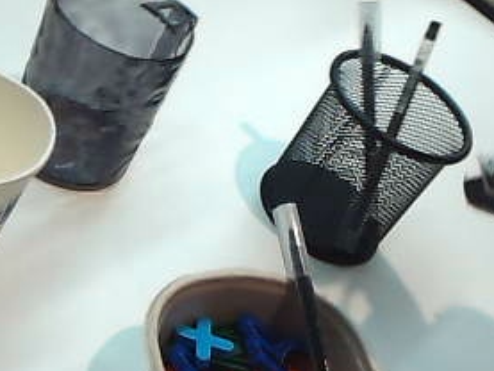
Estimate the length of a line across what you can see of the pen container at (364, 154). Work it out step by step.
Actual size ≈ 7.6 cm
Opposite edges: (310, 113), (412, 202)
Size in the image = √((412 - 310)² + (202 - 113)²) = 135 px
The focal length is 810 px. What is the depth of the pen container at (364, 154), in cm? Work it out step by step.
Distance = focal length · actual size / size in the image = 810 · 7.6 / 135 = 45.6 cm
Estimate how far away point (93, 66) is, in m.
0.388
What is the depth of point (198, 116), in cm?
53.7
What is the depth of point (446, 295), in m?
0.504
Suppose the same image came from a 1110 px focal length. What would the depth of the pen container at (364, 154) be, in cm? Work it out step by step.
Distance = focal length · actual size / size in the image = 1110 · 7.6 / 135 = 62.5 cm
